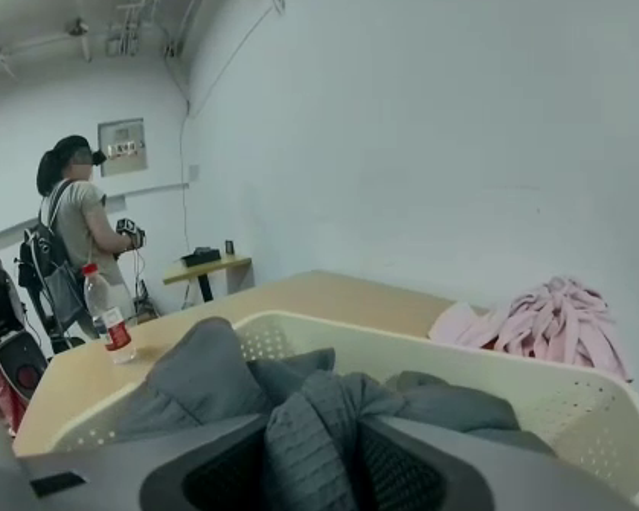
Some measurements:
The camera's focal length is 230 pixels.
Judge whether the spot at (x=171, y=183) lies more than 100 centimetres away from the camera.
yes
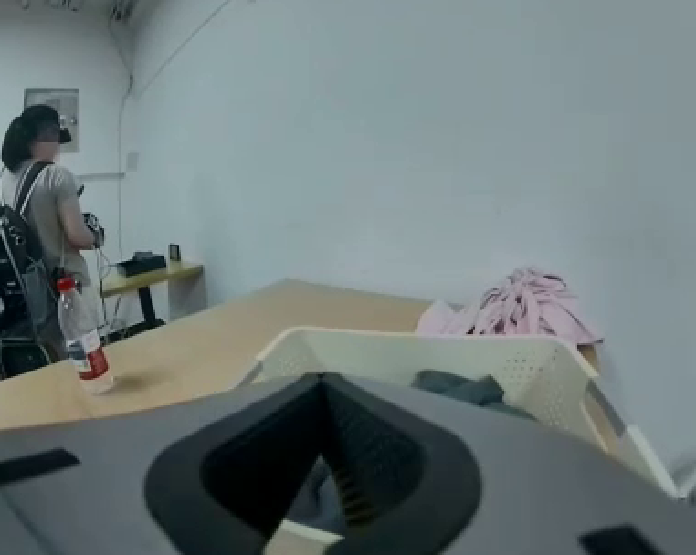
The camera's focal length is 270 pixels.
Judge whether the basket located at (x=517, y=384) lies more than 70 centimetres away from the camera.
no
